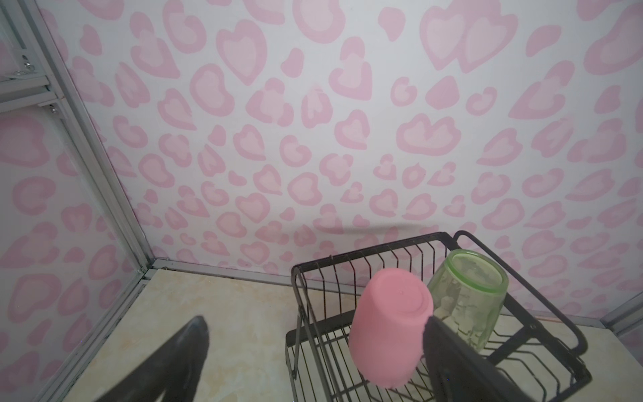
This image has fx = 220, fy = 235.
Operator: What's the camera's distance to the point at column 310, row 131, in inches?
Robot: Roughly 15.1 inches.
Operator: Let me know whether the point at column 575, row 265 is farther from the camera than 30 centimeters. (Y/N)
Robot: Y
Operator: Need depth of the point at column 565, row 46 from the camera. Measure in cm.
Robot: It's about 29.5 centimeters away.
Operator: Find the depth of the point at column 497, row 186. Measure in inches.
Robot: The camera is 16.1 inches from the point at column 497, row 186.
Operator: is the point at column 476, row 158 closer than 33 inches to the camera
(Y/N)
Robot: Y
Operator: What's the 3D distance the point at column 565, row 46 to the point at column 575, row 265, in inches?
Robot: My estimate is 17.5 inches.
